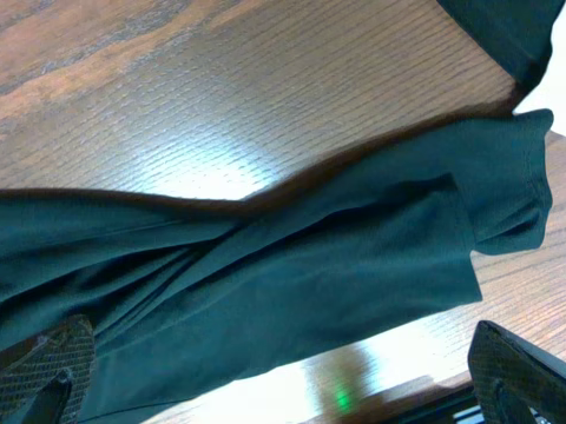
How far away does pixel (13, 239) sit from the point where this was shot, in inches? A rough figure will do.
10 in.
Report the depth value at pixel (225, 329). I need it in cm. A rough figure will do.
31 cm.
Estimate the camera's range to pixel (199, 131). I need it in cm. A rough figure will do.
24 cm.
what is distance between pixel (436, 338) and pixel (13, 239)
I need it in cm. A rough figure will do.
35 cm.
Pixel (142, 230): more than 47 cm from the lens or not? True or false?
False.
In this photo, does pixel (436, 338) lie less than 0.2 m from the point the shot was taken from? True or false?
False.
